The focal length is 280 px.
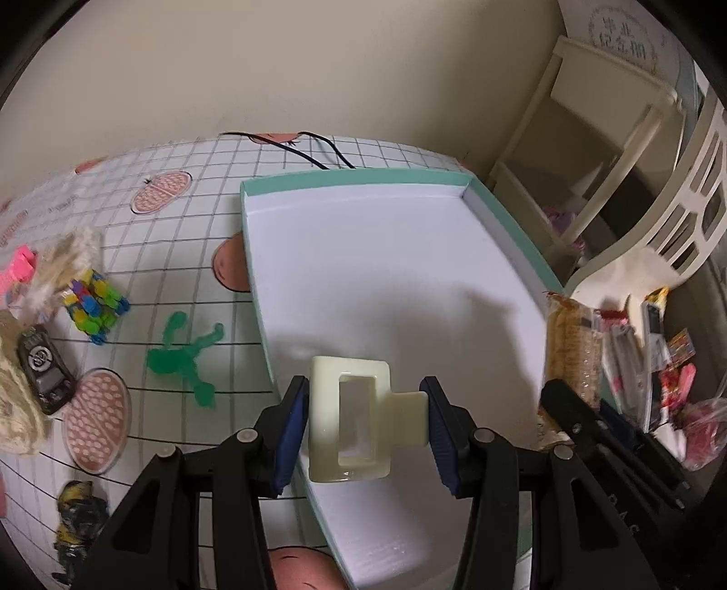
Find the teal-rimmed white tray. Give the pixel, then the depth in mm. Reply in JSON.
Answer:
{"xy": [354, 174], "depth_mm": 215}

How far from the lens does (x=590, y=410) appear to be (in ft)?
0.294

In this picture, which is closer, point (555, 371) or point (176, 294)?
point (555, 371)

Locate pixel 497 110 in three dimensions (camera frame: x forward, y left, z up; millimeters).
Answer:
(312, -211, 314)

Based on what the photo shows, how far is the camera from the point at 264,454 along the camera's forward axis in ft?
0.232

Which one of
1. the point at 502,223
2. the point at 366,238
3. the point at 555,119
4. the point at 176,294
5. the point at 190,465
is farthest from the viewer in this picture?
the point at 555,119

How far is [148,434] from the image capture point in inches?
4.26

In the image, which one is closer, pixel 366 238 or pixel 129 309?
pixel 129 309

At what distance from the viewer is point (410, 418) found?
102mm

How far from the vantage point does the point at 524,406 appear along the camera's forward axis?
0.526ft

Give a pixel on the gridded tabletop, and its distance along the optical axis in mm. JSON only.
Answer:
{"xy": [191, 218], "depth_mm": 192}

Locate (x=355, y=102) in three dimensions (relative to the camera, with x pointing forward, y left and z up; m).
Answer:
(0.303, 0.009, 0.285)

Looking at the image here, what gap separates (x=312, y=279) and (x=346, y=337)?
45 millimetres

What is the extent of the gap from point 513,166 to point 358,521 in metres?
0.515

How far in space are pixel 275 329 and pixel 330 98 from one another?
327 mm

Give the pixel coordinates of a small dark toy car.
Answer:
(43,367)

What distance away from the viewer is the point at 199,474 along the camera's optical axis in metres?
0.062

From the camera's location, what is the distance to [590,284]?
20.7 cm

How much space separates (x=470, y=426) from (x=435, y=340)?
0.309 feet

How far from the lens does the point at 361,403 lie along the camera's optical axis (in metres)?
0.112
